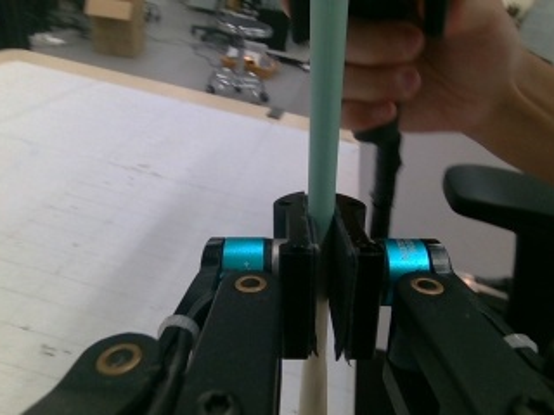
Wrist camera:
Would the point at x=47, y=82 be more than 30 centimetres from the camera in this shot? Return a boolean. true
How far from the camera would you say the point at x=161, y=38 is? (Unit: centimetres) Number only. 331
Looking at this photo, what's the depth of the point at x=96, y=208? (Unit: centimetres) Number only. 30
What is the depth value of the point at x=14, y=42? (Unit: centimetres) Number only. 125
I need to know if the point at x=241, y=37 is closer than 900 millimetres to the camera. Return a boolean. false
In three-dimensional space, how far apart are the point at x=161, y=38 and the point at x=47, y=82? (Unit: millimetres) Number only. 3204
